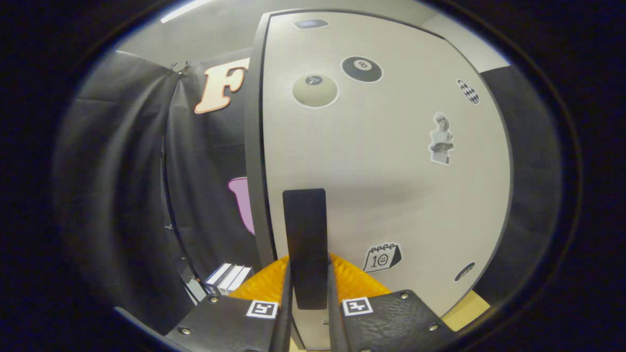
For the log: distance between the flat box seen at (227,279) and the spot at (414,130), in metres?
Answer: 0.577
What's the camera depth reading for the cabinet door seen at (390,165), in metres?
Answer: 0.146
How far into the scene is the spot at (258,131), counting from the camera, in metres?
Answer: 0.146
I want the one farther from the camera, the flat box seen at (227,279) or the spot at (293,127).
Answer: flat box seen at (227,279)
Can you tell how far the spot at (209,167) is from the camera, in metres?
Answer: 0.620
